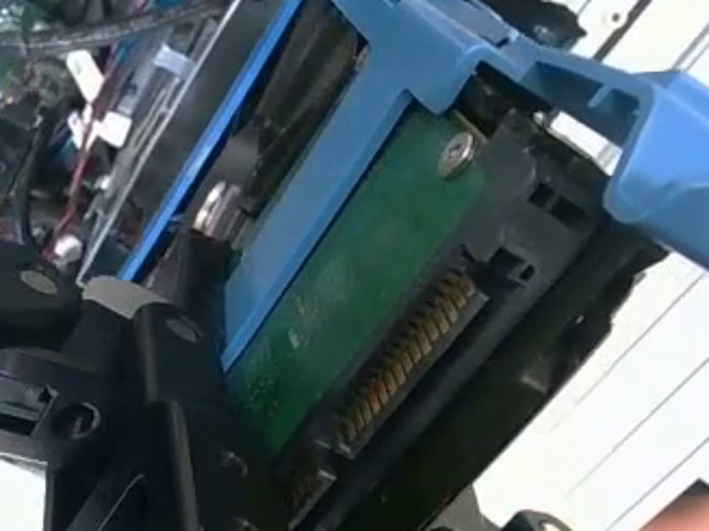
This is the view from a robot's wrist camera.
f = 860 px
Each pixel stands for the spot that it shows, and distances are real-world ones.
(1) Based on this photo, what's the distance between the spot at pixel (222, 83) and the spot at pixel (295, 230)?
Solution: 9.6 centimetres
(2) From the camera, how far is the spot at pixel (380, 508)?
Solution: 10.6 centimetres
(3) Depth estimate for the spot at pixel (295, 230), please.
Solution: 13.1 centimetres
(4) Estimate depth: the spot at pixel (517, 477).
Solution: 47.4 centimetres
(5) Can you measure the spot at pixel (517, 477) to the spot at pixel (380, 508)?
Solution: 38.7 centimetres
